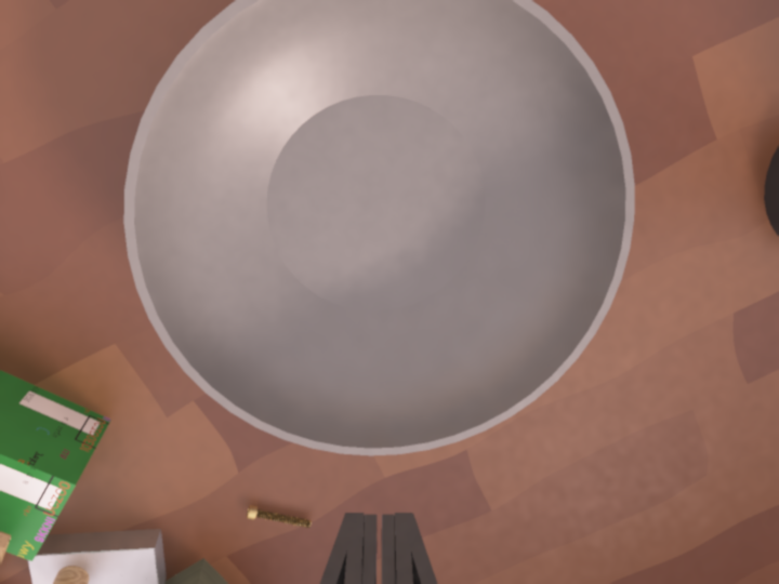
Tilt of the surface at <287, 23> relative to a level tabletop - 50°
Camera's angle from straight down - 21°
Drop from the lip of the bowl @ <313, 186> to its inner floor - 0.06 m
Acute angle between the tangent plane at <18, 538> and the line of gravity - 90°
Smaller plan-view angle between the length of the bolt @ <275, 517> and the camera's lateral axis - 19°
